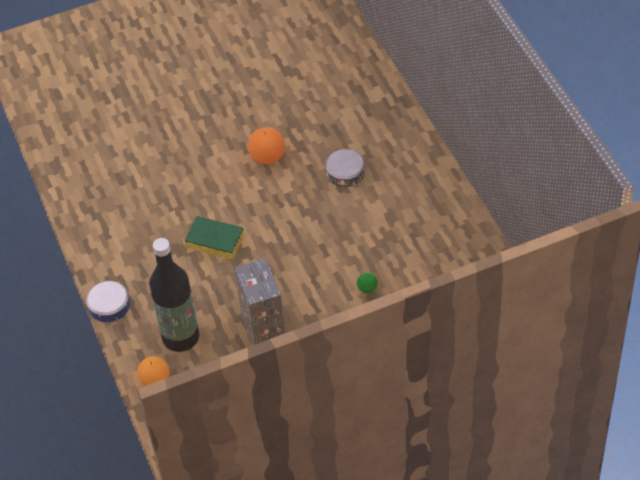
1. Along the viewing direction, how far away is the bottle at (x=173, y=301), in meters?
around 3.01m
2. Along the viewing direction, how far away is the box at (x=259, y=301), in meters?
around 3.01m
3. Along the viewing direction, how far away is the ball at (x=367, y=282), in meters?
around 3.18m
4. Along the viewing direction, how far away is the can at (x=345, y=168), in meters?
around 3.37m
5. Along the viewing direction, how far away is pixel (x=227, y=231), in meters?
around 3.29m
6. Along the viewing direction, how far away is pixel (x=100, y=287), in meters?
around 3.21m
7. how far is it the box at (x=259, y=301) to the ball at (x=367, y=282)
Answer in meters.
around 0.27m
